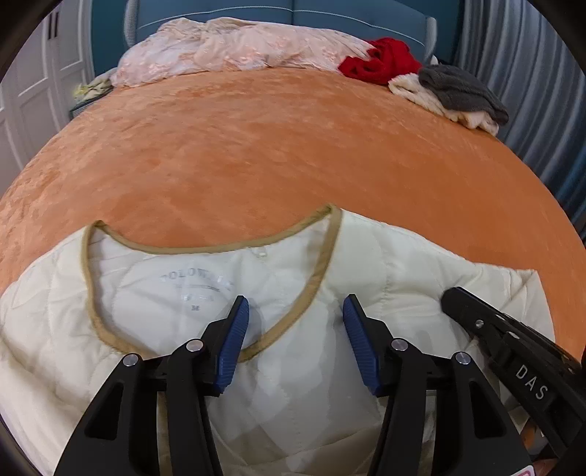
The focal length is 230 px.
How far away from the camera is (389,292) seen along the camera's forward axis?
0.125 m

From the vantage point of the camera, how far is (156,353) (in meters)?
0.089

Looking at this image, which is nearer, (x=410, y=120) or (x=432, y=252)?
(x=432, y=252)

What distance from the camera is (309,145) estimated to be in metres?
0.228

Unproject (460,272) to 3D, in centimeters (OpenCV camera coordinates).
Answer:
(11.9, 1.8, 13.0)

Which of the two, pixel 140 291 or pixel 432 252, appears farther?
pixel 432 252

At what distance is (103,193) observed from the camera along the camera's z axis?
0.523 feet

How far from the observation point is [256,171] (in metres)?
0.187

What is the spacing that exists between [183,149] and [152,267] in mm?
153

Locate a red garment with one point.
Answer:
[384,58]

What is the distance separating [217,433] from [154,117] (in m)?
0.421

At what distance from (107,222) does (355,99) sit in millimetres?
489

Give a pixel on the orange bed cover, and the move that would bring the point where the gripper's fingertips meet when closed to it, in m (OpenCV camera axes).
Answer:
(293, 146), offset (-0.001, -0.141, 0.093)

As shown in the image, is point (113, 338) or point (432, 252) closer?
point (113, 338)

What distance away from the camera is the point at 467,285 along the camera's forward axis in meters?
0.128

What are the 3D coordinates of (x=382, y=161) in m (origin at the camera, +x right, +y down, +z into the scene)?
(0.097, -0.094, 0.226)

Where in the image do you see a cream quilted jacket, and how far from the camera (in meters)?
[293,374], 0.093 meters

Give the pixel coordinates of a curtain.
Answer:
(530,91)

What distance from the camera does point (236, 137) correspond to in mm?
229

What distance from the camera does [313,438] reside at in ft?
0.241

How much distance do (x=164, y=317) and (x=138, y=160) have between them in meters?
0.194

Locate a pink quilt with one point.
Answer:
(237, 47)
